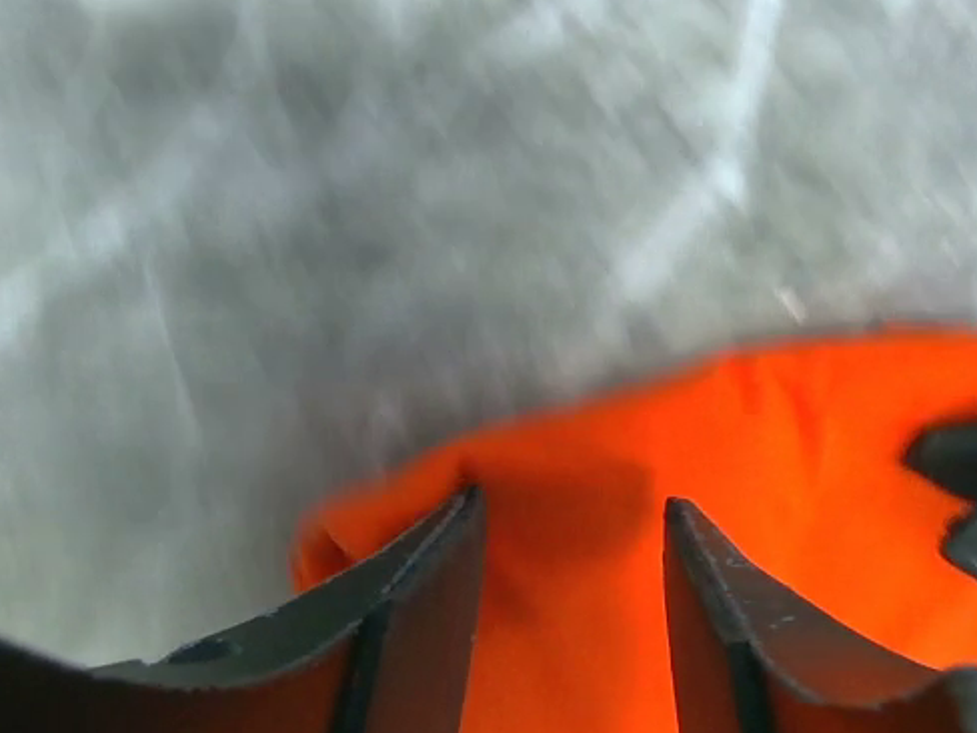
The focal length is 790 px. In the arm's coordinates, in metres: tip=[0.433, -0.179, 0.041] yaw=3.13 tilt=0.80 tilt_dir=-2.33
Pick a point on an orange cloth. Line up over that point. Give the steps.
Orange cloth: pixel (781, 439)
Spot straight below the gripper: (520, 476)
Error right in the picture ≈ 0.072 m
Error up in the picture ≈ -0.004 m
Picture right, in the arm's axes = (cos(yaw), sin(yaw)) = (cos(3.13), sin(3.13)) = (-1.000, 0.012)
Picture up, in the arm's axes = (-sin(yaw), cos(yaw)) = (-0.012, -1.000)
Move = error right × picture right + error up × picture up = 0.072 × (-1.000, 0.012) + (-0.004) × (-0.012, -1.000) = (-0.072, 0.005) m
New position = tip + move = (0.433, -0.179) + (-0.072, 0.005) = (0.361, -0.174) m
Length of the move = √((-0.072)² + 0.005²) = 0.072 m
Lined up before the move (within 0.02 m)? 0.072 ≥ 0.02, so no
